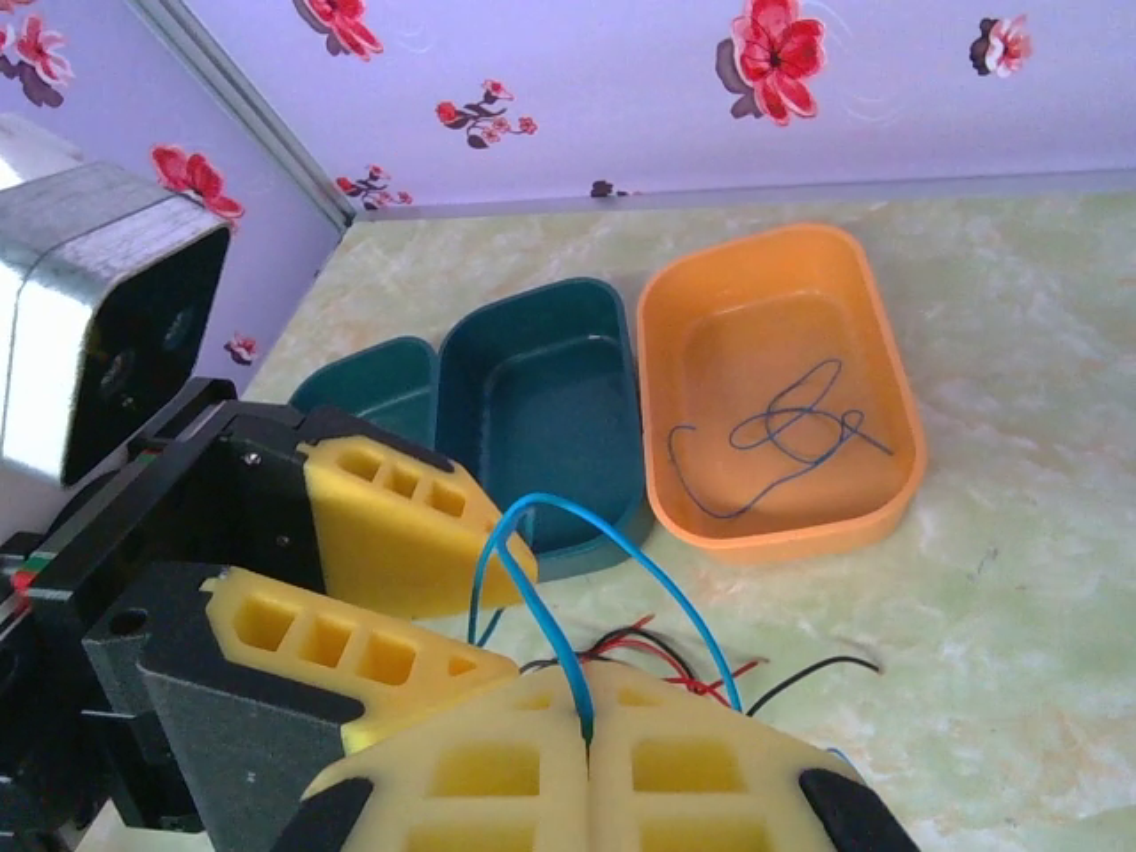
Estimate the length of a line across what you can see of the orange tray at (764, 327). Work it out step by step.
Actual size ≈ 16.5 cm
Edges: (642, 436), (901, 364)
Apparent size = √((901 − 642)² + (436 − 364)²) = 269 px
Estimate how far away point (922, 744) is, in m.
0.369
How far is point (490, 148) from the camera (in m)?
0.745
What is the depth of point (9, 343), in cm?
10.6
